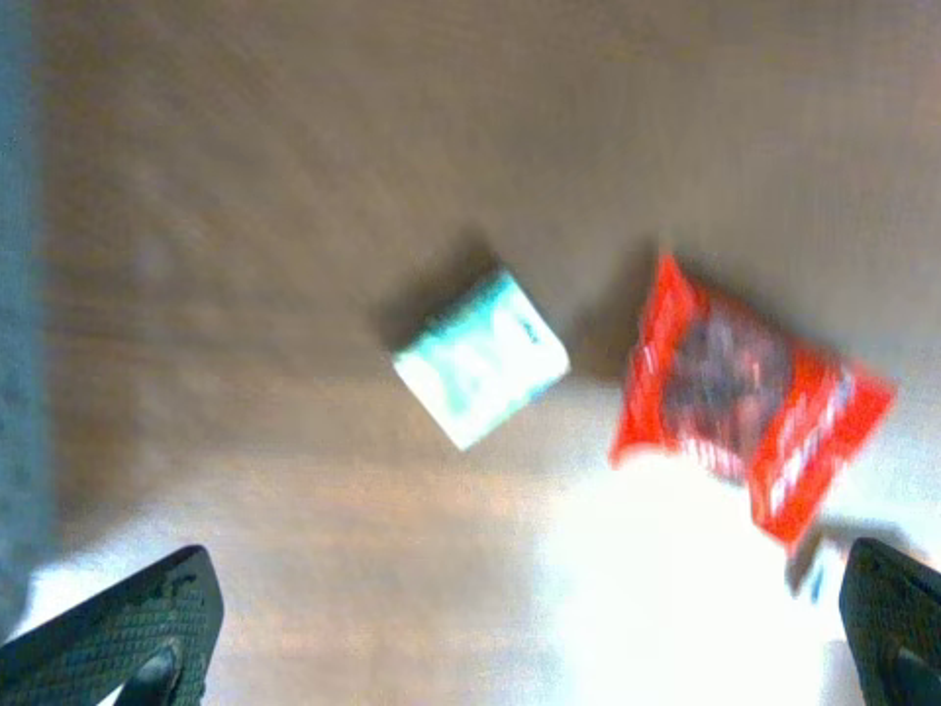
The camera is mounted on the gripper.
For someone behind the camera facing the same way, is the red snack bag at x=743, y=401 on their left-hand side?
no
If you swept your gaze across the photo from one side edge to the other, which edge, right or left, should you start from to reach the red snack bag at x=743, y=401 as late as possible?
left
